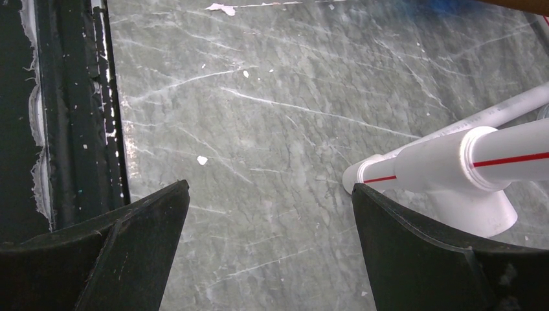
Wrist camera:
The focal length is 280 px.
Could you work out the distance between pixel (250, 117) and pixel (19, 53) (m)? Around 0.230 meters.
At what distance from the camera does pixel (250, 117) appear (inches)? That's 12.0 inches.
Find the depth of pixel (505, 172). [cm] It's 12.6 centimeters away.
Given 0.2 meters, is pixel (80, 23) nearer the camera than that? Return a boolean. false
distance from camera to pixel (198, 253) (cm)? It's about 27.1 centimeters away.
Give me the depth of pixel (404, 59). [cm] Roughly 35.2 centimeters from the viewpoint.
